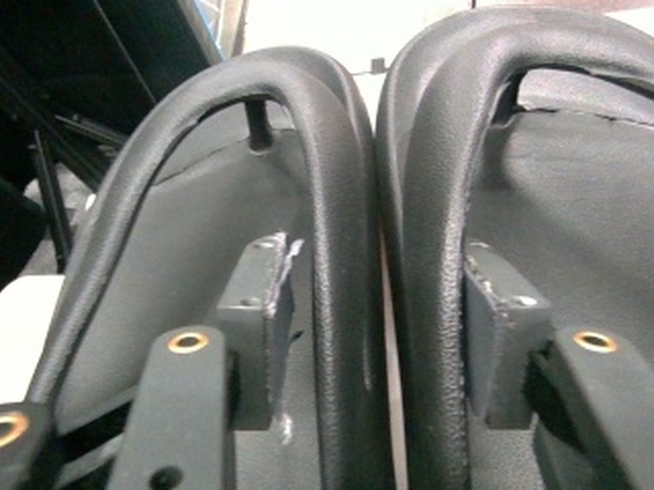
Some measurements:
Range to the point at (95, 88)? Don't use digits.
One hundred twenty centimetres.
Straight-line distance, the point at (95, 88) to the point at (3, 178)? Don't use digits.
Forty-four centimetres.
How long would a straight line from the point at (29, 250) to the point at (48, 141) be? Don't use digits.
Thirty-six centimetres.
